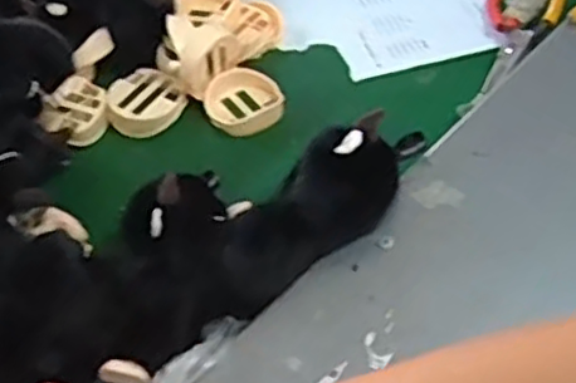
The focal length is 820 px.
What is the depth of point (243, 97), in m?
0.62
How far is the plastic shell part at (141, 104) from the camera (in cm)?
61.8
